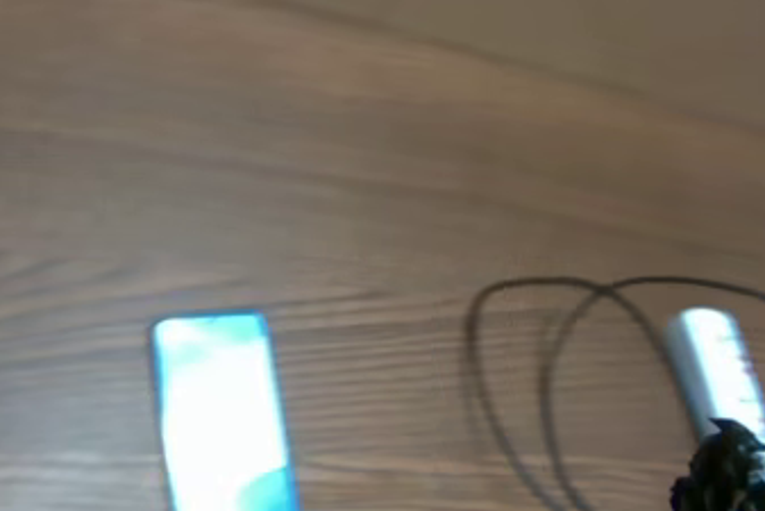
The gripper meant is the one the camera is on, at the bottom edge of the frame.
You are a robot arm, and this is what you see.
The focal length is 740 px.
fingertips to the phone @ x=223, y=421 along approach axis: 28 cm
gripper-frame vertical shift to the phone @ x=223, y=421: Down by 23 cm
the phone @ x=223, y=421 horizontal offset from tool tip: Left by 4 cm
